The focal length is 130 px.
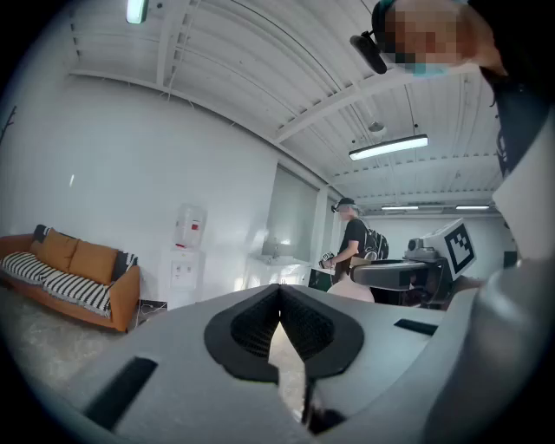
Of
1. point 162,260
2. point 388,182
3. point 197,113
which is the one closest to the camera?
point 162,260

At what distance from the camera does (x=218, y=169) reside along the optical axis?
63.76 inches

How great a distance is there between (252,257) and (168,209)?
128.7 cm

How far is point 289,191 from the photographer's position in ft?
8.589

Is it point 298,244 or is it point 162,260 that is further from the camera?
point 298,244

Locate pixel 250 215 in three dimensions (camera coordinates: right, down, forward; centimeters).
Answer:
(-42.0, -6.6, 193.7)

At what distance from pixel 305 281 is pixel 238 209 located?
62.15 inches

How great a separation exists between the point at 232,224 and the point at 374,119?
89.85 inches

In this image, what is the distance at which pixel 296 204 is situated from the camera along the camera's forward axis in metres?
2.741

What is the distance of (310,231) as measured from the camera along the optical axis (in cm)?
308.2

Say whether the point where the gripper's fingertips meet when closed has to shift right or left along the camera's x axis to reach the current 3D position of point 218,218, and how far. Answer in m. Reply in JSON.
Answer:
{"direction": "left", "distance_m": 0.792}

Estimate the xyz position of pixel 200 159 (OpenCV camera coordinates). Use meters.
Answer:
(-1.007, -0.793, 1.467)

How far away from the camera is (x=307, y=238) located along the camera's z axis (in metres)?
2.988

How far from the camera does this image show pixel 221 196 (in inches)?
65.51

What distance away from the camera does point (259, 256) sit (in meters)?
2.025

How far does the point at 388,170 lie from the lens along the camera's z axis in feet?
7.004

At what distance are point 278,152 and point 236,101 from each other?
1.124 metres

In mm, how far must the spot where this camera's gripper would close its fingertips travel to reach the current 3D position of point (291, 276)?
1887

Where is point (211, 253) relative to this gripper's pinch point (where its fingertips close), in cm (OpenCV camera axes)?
(-88.5, 39.2, 146.4)

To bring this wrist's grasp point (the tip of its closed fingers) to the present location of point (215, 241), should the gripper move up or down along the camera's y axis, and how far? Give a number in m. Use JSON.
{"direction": "down", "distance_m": 0.233}

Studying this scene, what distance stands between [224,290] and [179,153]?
6.346 feet

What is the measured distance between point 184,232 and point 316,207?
9.444ft

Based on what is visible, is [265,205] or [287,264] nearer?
[287,264]

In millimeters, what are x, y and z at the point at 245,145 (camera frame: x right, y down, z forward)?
(-508, -1180, 1867)

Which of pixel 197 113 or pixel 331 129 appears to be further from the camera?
pixel 331 129

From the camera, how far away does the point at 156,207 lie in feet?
3.833

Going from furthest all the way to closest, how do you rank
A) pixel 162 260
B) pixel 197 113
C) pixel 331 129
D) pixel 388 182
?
pixel 388 182 > pixel 331 129 > pixel 197 113 > pixel 162 260
